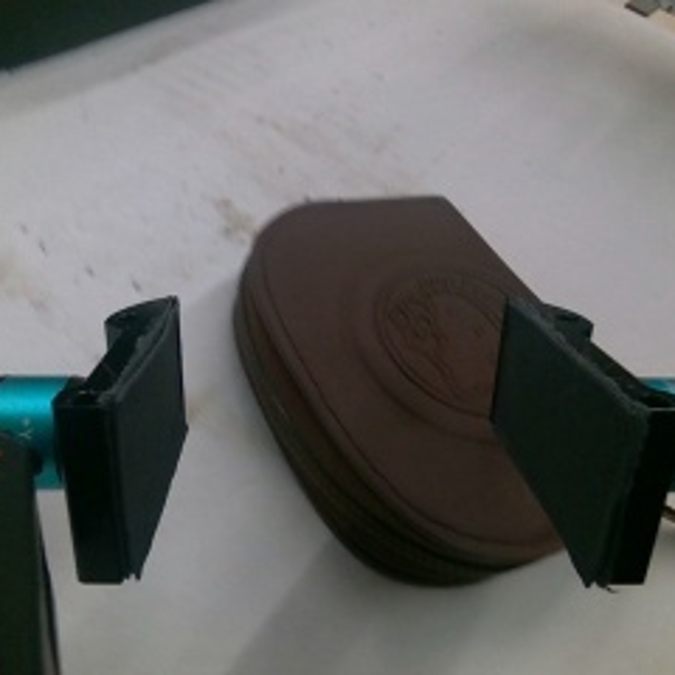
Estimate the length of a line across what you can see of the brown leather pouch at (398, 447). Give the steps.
Physical size ≈ 10.4 cm
Endpoints: (373, 203), (412, 581)
Size in the image = √((412 - 373)² + (581 - 203)²) = 380 px
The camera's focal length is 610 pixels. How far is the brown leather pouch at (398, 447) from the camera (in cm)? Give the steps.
Depth = focal length × physical size / size in the image = 610 × 10.4 / 380 = 16.7 cm
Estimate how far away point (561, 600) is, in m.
0.148
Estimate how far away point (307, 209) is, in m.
0.173
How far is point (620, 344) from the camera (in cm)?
21.1
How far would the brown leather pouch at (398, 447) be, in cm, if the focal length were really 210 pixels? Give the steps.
Depth = focal length × physical size / size in the image = 210 × 10.4 / 380 = 5.7 cm
